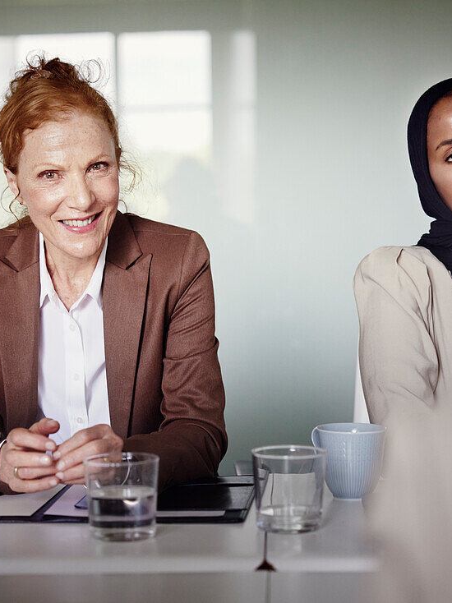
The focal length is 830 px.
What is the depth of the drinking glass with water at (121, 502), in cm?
97.6
